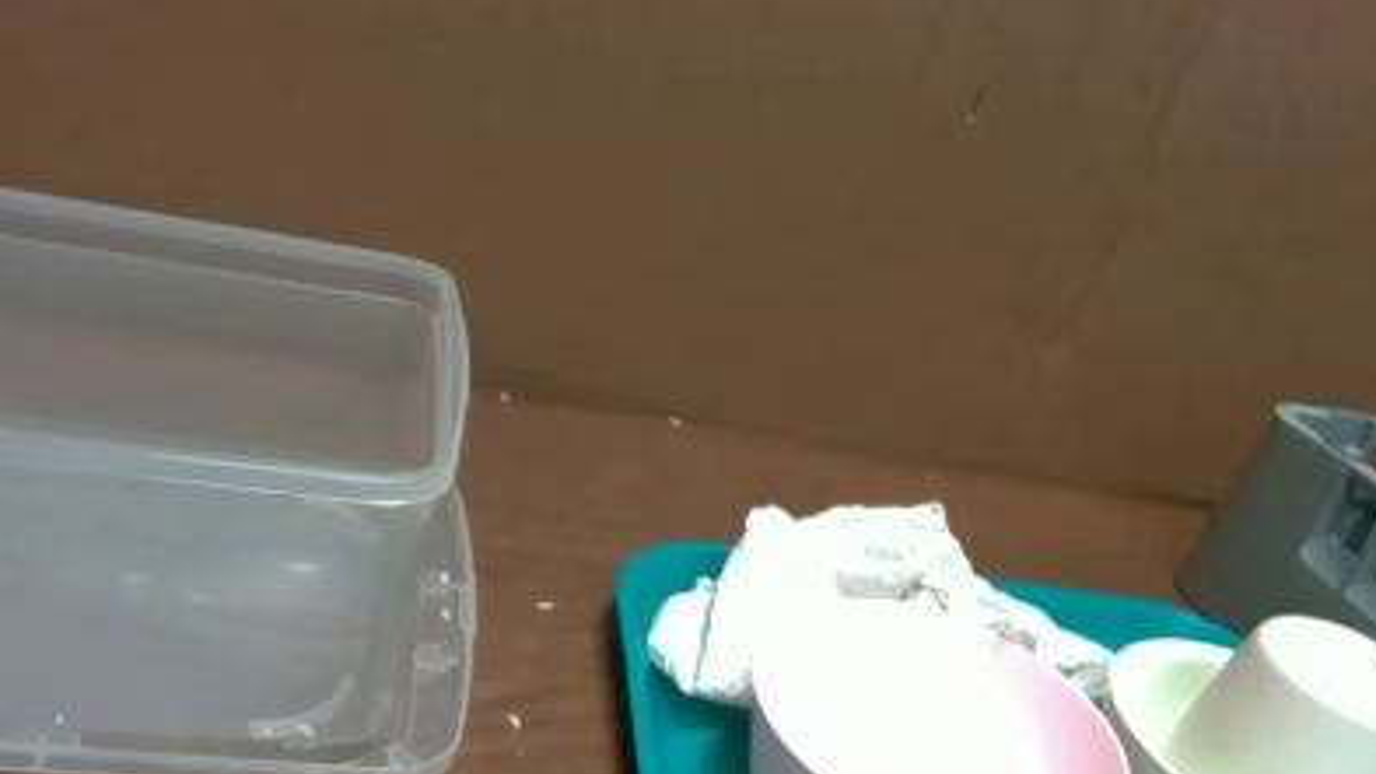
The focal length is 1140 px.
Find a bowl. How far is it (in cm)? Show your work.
Pixel: (936, 768)
Edges: (751, 758), (1122, 758)
Size in pixels = 1122 - 751 = 371 px
Real size ≈ 11.5 cm
Distance = focal length × real size / size in pixels = 1140 × 11.5 / 371 = 35.3 cm
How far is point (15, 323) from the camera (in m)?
0.422
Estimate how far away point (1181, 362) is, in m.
0.642
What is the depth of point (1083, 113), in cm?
55.8
